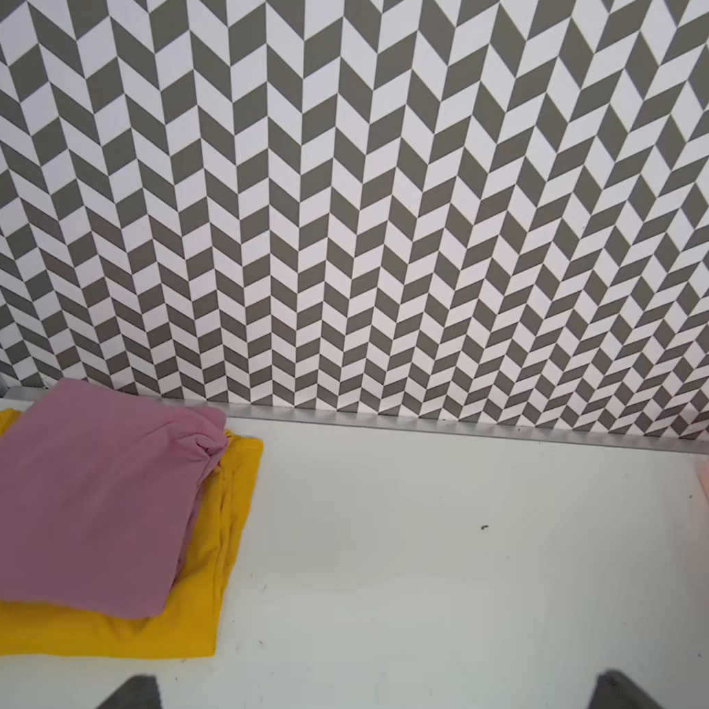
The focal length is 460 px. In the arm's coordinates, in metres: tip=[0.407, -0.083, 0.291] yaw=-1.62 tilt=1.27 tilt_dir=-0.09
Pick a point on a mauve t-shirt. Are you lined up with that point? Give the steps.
Mauve t-shirt: pixel (60, 500)
Spot straight below the gripper: below the image
Offset right in the image ≈ -0.186 m
Offset up in the image ≈ 0.177 m
Image right, in the arm's axes = (cos(yaw), sin(yaw)) = (cos(-1.62), sin(-1.62)) = (-0.049, -0.999)
Image up, in the arm's axes = (-sin(yaw), cos(yaw)) = (0.999, -0.049)
Move = offset right * image right + offset up * image up = -0.186 * (-0.049, -0.999) + 0.177 * (0.999, -0.049) = (0.186, 0.177) m
Target = tip + move = (0.407, -0.083) + (0.186, 0.177) = (0.593, 0.094) m
Length of the move = sqrt(0.186^2 + 0.177^2) = 0.257 m
Lined up (within 0.02 m)? 0.257 >= 0.02, so no
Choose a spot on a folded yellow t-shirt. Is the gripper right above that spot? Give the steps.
Folded yellow t-shirt: pixel (51, 632)
Spot straight below the gripper: below the image
Offset right in the image ≈ -0.168 m
Offset up in the image ≈ 0.097 m
Image right, in the arm's axes = (cos(yaw), sin(yaw)) = (cos(-1.62), sin(-1.62)) = (-0.049, -0.999)
Image up, in the arm's axes = (-sin(yaw), cos(yaw)) = (0.999, -0.049)
Move = offset right * image right + offset up * image up = -0.168 * (-0.049, -0.999) + 0.097 * (0.999, -0.049) = (0.105, 0.163) m
Target = tip + move = (0.407, -0.083) + (0.105, 0.163) = (0.512, 0.080) m
Length of the move = sqrt(0.105^2 + 0.163^2) = 0.194 m
Lined up (within 0.02 m)? 0.194 >= 0.02, so no
